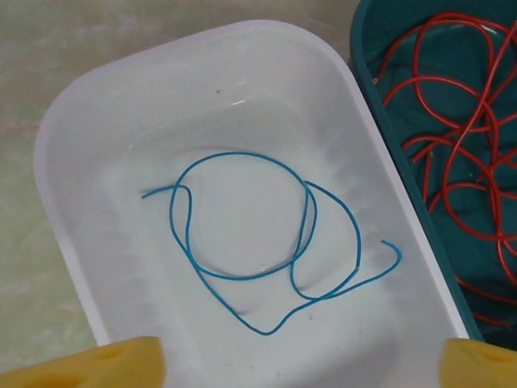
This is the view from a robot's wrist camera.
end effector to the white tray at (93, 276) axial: 0.065m.
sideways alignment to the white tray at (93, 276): Left by 0.098m.
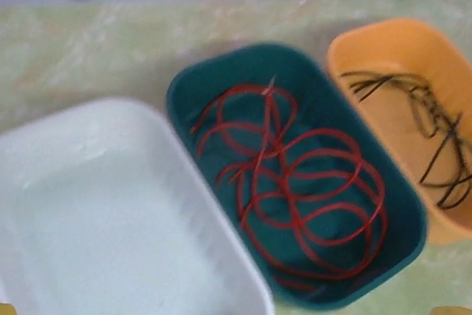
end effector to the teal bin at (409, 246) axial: 0.203m.
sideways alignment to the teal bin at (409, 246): Right by 0.157m.
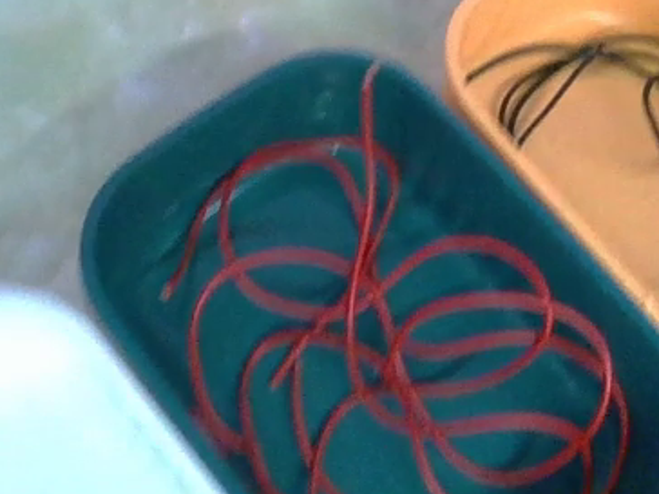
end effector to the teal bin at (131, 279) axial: 0.186m.
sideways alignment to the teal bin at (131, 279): Left by 0.089m.
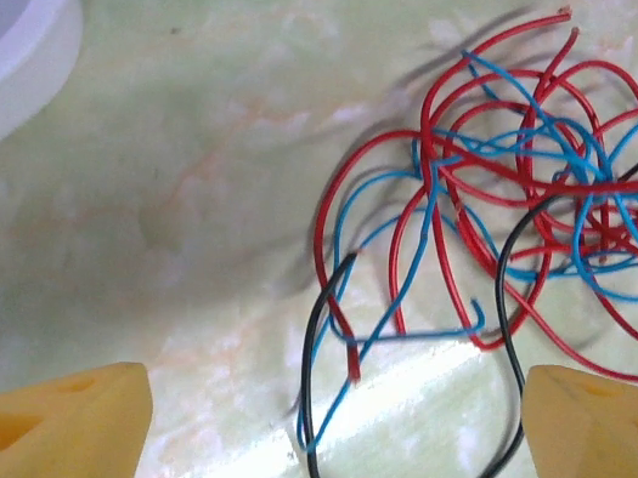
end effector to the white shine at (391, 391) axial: 0.061m.
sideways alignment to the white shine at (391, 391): Right by 0.022m.
